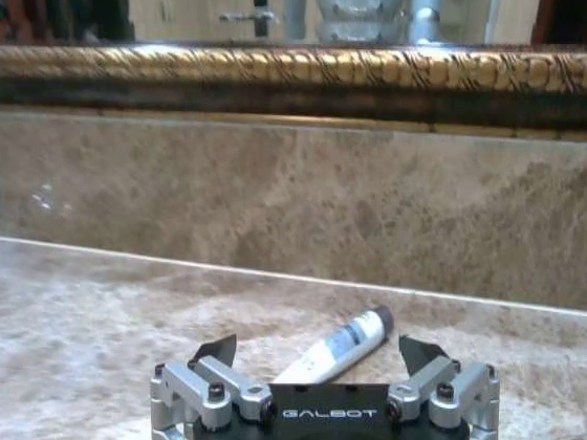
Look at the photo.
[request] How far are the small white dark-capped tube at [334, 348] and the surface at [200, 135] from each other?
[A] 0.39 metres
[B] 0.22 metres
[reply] B
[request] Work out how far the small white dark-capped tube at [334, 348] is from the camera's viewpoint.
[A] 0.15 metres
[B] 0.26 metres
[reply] B
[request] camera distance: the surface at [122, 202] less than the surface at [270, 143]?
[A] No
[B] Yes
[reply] A
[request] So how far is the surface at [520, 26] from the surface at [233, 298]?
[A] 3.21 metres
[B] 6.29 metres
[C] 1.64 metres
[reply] C
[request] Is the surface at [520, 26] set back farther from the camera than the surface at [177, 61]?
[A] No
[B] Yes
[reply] B
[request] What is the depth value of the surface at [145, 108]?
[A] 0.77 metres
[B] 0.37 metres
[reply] B
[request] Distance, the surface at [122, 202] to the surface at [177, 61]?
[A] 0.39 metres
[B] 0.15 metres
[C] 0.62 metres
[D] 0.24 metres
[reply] B
